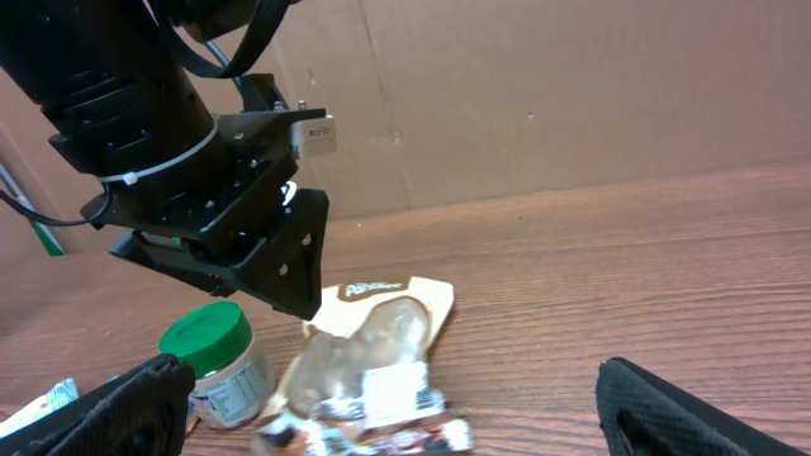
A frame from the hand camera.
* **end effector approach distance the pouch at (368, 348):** 182 millimeters
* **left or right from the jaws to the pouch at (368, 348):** left
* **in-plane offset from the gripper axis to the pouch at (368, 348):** 28 millimeters left, then 150 millimeters down
